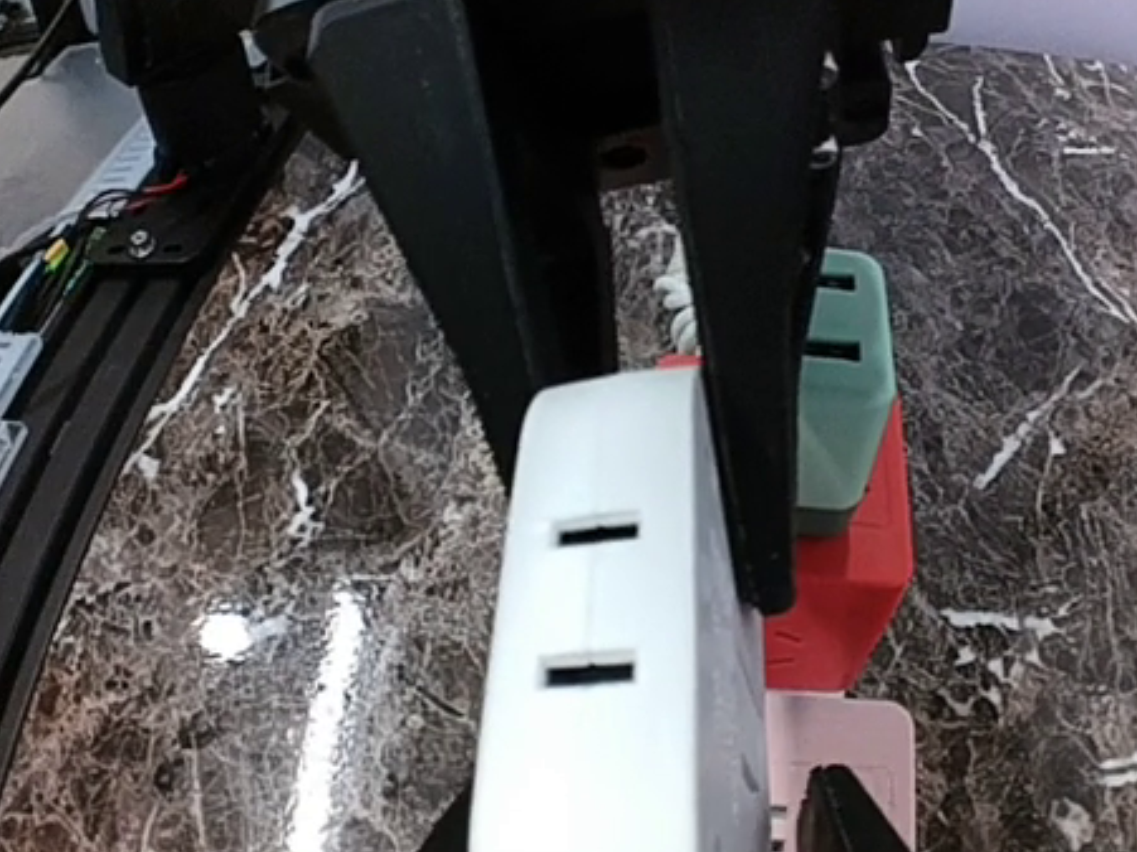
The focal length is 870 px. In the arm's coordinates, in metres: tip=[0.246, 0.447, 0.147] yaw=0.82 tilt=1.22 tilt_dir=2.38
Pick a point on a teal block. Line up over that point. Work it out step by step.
Teal block: at (850, 379)
Spot straight below the gripper: (664, 806)
Offset right in the image ≈ 0.032 m
Offset up in the image ≈ 0.071 m
Image right, in the arm's axes = (cos(yaw), sin(yaw)) = (cos(0.82), sin(0.82)) = (0.682, 0.731)
Image up, in the arm's axes = (-sin(yaw), cos(yaw)) = (-0.731, 0.682)
Move = offset right * image right + offset up * image up = 0.032 * (0.682, 0.731) + 0.071 * (-0.731, 0.682) = (-0.030, 0.072) m
Target = tip + move = (0.246, 0.447) + (-0.030, 0.072) = (0.216, 0.519) m
Distance to move = sqrt((-0.030)^2 + 0.072^2) = 0.078 m
Lined up already (within 0.02 m)? 0.078 >= 0.02, so no
